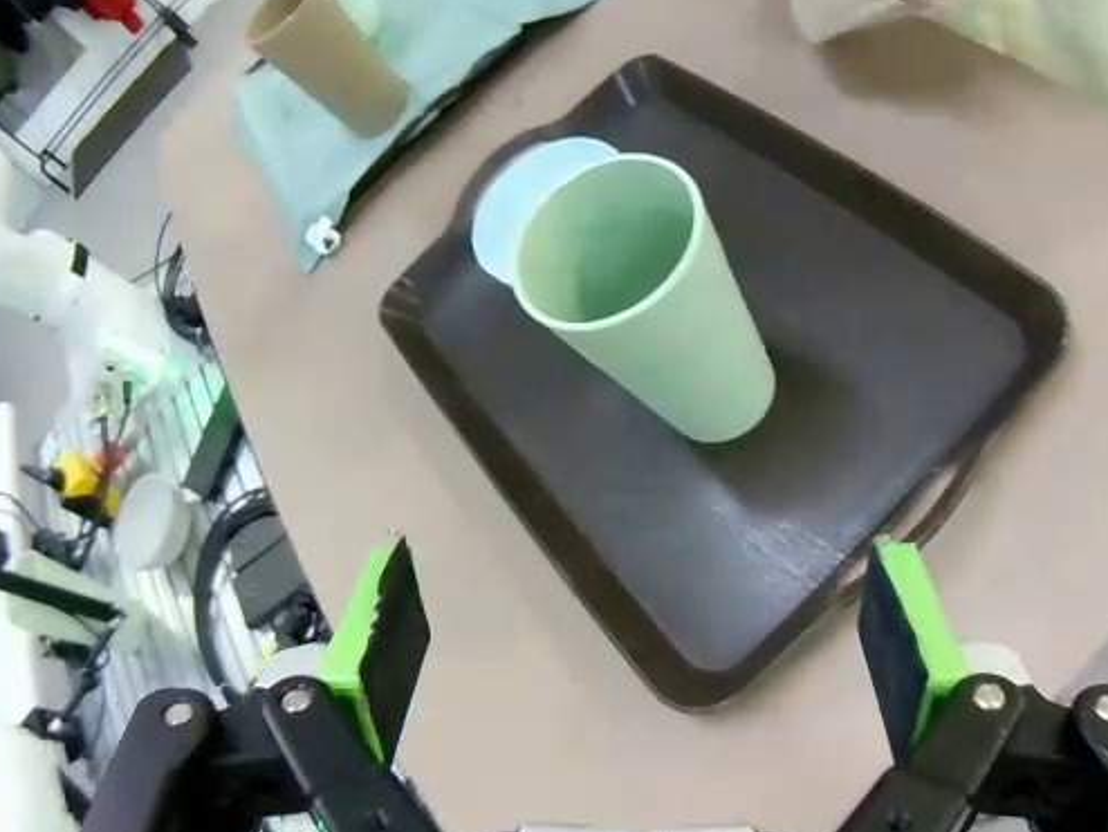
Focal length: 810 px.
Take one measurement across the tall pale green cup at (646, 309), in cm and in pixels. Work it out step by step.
Real span ≈ 7.6 cm
Edge pixels: (567, 342), (731, 274)
Apparent span = √((731 - 567)² + (342 - 274)²) = 178 px
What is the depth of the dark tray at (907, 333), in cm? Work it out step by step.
Real span ≈ 28.4 cm
Edge pixels: (528, 523), (861, 168)
Apparent span = √((861 - 528)² + (523 - 168)²) = 487 px
Depth = focal length · real span / apparent span = 810 · 28.4 / 487 = 47.2 cm
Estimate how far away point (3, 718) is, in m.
0.73
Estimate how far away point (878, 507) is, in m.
0.39
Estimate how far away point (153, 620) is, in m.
0.78
